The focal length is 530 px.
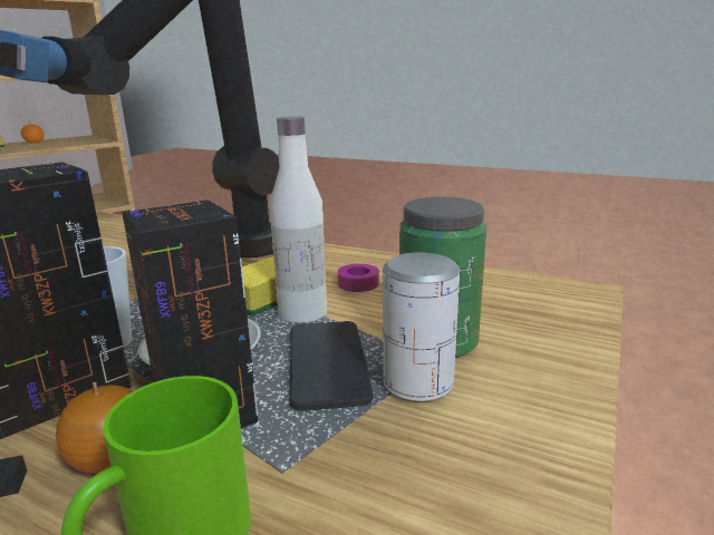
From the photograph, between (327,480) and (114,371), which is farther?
(114,371)

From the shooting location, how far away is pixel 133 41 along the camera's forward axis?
0.70 m

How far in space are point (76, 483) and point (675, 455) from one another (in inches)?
54.26

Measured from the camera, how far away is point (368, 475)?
1.285 feet

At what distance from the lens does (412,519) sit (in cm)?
35.3

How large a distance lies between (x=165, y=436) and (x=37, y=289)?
0.575ft

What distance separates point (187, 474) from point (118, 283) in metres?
0.32

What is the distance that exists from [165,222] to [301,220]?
0.723 feet

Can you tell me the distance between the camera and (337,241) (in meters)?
2.92

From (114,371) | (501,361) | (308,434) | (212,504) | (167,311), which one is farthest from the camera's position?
(501,361)

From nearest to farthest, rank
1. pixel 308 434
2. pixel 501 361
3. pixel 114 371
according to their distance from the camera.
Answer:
pixel 308 434 < pixel 114 371 < pixel 501 361

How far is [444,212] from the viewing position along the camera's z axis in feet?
1.63

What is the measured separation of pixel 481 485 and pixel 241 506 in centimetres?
17.0

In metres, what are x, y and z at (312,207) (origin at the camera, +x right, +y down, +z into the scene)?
(-0.049, -0.066, 0.582)

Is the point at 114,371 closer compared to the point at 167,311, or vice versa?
the point at 167,311

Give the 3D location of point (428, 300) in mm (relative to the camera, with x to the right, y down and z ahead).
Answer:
(59, 27, 431)

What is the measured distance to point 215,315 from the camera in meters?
0.40

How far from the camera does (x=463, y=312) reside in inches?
20.39

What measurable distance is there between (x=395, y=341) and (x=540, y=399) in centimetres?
14.4

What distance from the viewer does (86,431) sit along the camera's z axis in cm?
37.0

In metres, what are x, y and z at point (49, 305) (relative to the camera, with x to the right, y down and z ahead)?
(-0.254, 0.032, 0.437)

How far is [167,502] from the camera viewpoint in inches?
11.55
